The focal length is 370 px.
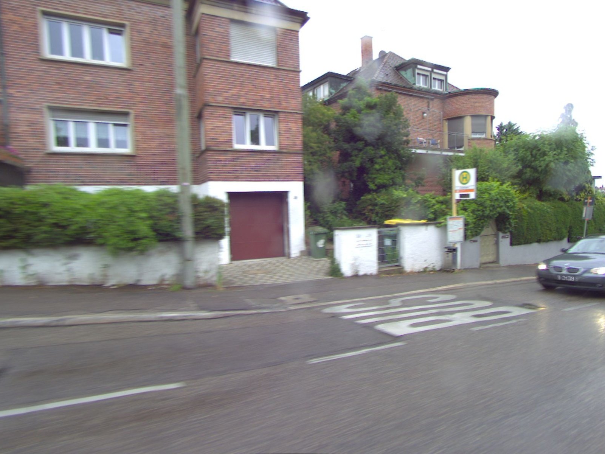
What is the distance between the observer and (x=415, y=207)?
46.6 feet

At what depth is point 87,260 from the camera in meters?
7.89

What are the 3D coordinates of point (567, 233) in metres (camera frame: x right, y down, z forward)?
(12.33, 0.28, 17.55)

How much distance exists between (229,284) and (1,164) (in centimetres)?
647

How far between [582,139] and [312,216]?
1329 cm

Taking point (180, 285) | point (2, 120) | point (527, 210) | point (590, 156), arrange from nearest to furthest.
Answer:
point (180, 285)
point (2, 120)
point (527, 210)
point (590, 156)

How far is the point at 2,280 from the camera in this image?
7445mm

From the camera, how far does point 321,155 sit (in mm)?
18443

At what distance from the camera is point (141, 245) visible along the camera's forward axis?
25.5ft

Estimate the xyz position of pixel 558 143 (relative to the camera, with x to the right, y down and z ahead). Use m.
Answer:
(11.69, -3.64, 17.25)

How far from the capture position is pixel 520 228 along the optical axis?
15.5 m

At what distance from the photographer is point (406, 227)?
472 inches

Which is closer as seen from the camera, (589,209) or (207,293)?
(207,293)

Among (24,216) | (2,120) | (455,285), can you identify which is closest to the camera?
(24,216)

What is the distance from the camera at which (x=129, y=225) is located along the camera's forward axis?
7.76 meters

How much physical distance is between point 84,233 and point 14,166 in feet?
15.7

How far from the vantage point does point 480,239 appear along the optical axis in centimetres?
1450

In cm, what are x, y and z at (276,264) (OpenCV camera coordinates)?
(-89, 123, 1273)

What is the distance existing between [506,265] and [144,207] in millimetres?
13772

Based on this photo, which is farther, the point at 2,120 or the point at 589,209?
the point at 589,209

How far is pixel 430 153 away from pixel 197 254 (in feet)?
54.0

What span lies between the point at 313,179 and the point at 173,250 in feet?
28.4
